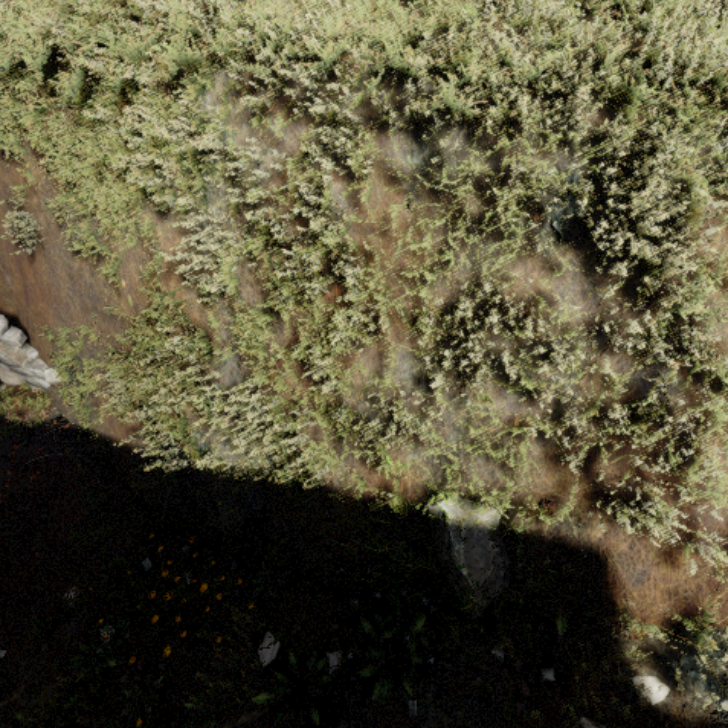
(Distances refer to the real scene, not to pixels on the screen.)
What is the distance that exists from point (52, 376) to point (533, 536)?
152 inches

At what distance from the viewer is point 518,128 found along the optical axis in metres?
2.24

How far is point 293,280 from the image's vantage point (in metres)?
2.72

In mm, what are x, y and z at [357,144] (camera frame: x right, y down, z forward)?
(-31, -1147, 2453)

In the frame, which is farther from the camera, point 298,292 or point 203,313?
point 203,313

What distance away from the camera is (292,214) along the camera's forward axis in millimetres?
2547

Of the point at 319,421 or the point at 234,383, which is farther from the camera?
the point at 234,383

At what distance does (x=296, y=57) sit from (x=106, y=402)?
286 centimetres

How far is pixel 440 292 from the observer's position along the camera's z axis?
2.50 m

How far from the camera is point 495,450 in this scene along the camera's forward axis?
2.51 meters

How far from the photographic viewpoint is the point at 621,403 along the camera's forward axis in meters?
2.35

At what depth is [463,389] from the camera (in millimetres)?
2540

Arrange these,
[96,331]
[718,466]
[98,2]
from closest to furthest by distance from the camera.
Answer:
[718,466] < [98,2] < [96,331]

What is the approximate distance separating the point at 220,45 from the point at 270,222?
101cm

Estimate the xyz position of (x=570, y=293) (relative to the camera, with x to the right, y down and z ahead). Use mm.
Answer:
(998, -346, 2335)

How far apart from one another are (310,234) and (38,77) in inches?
74.2

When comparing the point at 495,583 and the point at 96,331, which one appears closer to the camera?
the point at 495,583

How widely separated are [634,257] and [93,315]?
3.49 meters

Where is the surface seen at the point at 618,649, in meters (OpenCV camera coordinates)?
(1.14, 1.27, 2.29)

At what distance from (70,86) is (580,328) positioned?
3000 mm

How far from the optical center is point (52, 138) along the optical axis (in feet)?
9.96

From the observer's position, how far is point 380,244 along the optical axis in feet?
8.30

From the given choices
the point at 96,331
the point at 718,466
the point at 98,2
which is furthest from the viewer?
the point at 96,331
